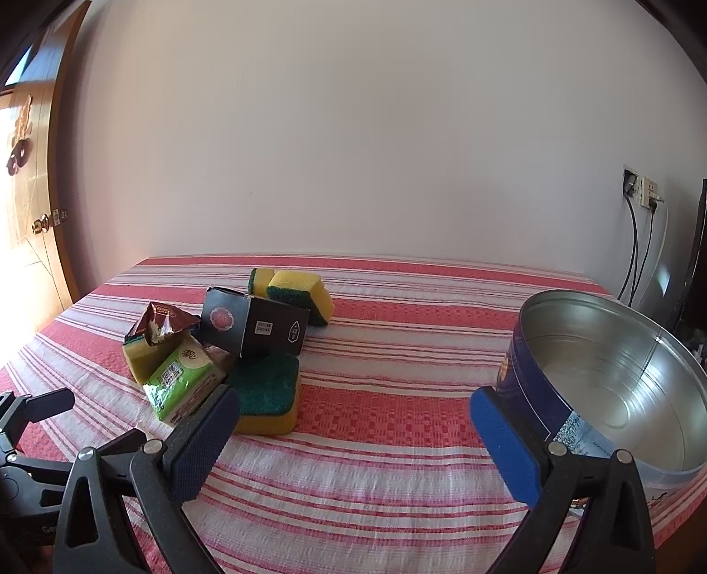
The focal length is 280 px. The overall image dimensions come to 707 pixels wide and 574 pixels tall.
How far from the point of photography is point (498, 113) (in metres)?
0.424

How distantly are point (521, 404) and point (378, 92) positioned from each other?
544 mm

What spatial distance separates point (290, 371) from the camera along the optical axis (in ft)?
0.678

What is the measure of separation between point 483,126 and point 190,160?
25.47 inches

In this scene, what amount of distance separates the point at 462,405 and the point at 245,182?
580 mm

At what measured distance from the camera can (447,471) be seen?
0.489ft

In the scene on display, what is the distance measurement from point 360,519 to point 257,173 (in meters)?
0.605

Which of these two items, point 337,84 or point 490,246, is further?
point 490,246

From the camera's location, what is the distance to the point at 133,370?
0.182 meters

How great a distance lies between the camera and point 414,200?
0.528 metres

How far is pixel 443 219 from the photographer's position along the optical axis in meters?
0.535

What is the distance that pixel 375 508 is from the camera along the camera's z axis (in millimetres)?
128

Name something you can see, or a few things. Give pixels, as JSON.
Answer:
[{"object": "round metal tin", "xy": [615, 389]}, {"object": "wooden door", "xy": [30, 222]}]

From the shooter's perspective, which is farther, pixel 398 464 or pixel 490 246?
pixel 490 246

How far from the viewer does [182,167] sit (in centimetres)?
55.2

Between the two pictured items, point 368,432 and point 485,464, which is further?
point 368,432

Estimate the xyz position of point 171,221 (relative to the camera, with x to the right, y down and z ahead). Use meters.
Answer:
(-0.477, -0.182, 0.615)

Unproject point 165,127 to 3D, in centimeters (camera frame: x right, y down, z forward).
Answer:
(-47.2, -41.6, 50.9)
